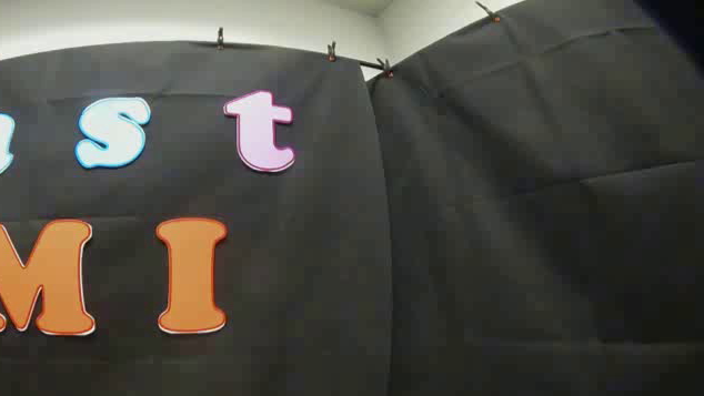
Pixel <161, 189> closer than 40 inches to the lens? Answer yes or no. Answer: Yes
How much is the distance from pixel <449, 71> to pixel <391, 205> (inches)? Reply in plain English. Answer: The real-world distance between pixel <449, 71> and pixel <391, 205> is approximately 20.5 inches.
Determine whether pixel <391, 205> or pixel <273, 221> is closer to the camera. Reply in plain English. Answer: In the comparison between pixel <391, 205> and pixel <273, 221>, the closer to the camera is pixel <273, 221>.
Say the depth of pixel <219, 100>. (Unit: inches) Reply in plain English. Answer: Relative to the camera, pixel <219, 100> sits at a depth of 36.8 inches.
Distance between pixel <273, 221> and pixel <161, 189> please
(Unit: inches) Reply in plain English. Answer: The distance from pixel <273, 221> to pixel <161, 189> is 11.9 inches.
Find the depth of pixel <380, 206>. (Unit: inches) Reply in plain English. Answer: The distance between the lens and pixel <380, 206> is 41.9 inches.
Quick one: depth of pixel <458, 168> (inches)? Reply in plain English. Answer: The distance between the lens and pixel <458, 168> is 36.6 inches.
